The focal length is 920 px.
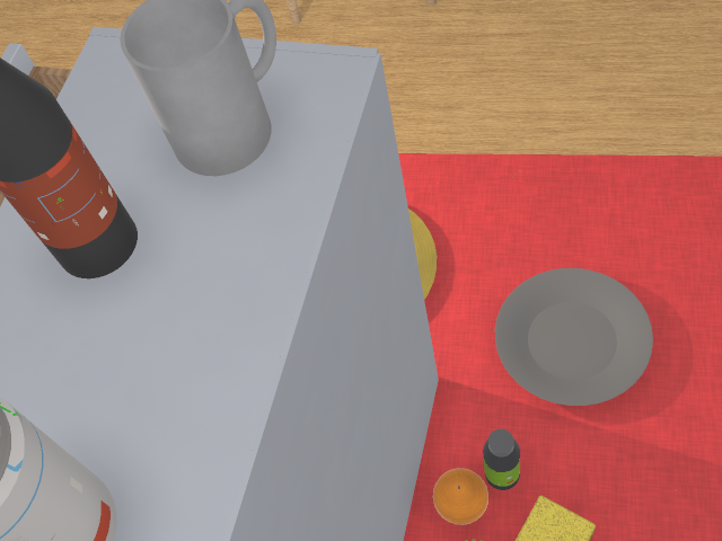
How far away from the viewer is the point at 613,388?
3.897ft

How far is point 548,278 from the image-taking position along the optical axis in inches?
50.51

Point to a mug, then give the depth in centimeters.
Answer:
[207, 89], 60.7 centimeters

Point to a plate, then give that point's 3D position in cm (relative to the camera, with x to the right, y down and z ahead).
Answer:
[573,336], at (29.0, 9.0, 124.8)

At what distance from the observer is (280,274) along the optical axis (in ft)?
2.059

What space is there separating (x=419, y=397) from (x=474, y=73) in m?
1.442

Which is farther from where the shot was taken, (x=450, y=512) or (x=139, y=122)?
(x=450, y=512)

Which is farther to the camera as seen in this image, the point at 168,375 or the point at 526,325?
the point at 526,325

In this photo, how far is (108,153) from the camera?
0.708 metres

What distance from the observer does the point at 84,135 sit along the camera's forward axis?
72.2cm

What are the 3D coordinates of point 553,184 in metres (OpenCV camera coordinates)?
(0.291, -0.131, 1.387)

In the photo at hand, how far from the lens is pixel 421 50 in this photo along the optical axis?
8.020 ft

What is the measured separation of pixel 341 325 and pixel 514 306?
60.1 centimetres

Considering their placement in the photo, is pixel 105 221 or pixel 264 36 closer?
pixel 105 221

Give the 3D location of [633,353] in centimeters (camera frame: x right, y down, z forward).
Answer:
(36.1, 11.0, 121.3)

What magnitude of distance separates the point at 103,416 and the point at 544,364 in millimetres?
764

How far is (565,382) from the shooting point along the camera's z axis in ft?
3.979

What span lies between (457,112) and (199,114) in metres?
1.755

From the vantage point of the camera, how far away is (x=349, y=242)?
2.314 ft

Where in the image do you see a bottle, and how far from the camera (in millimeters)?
(501, 460), 1080 millimeters
